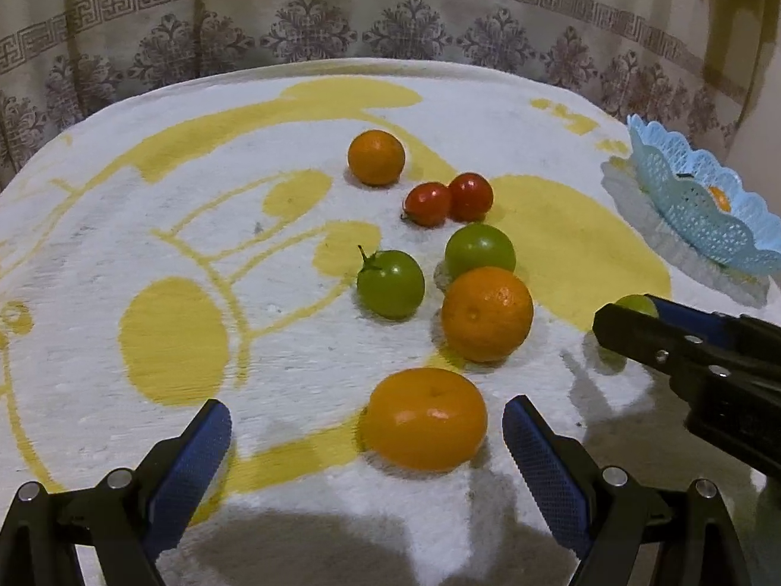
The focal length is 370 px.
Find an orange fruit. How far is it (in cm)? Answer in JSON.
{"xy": [487, 306], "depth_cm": 13.7}
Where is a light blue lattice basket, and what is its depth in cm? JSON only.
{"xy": [659, 169], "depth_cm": 19.5}
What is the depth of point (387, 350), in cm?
15.7
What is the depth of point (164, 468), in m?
0.07
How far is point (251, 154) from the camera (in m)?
0.26
